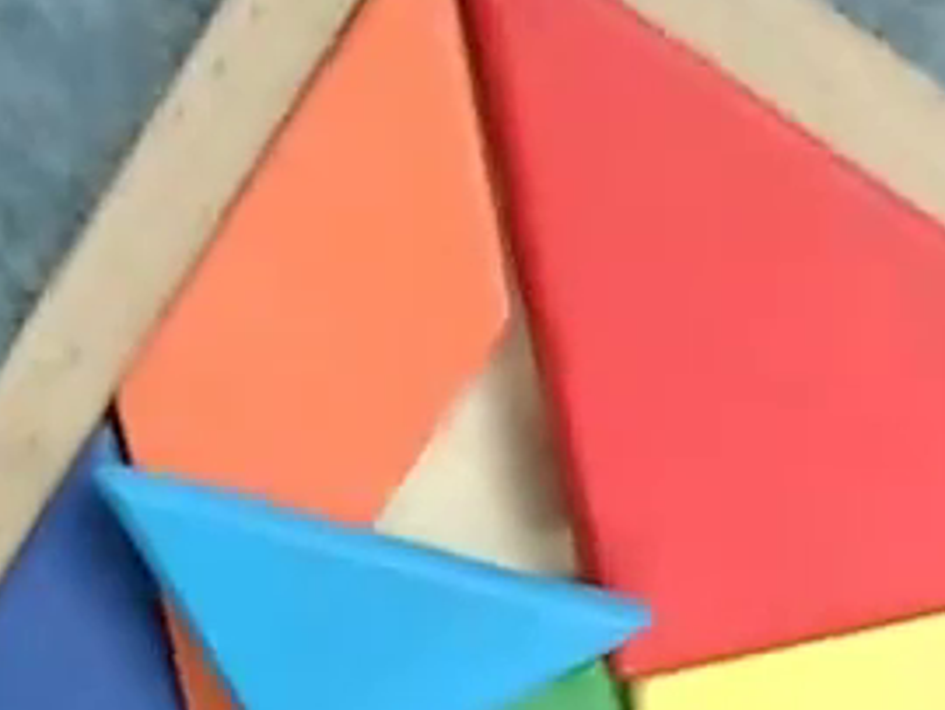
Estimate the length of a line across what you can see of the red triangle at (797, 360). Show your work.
Physical span ≈ 4.1 cm
Edge pixels: (635, 593), (905, 205)
Span in pixels = √((905 − 635)² + (593 − 205)²) = 473 px
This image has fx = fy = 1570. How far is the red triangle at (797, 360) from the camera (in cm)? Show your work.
Distance from the camera = focal length × physical span ÷ span in pixels = 1570 × 4.1 ÷ 473 = 13.6 cm
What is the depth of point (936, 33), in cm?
14.5
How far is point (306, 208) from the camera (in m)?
0.14
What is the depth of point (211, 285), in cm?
13.8
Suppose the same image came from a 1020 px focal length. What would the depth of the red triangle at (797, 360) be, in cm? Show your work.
Distance from the camera = focal length × physical span ÷ span in pixels = 1020 × 4.1 ÷ 473 = 8.8 cm
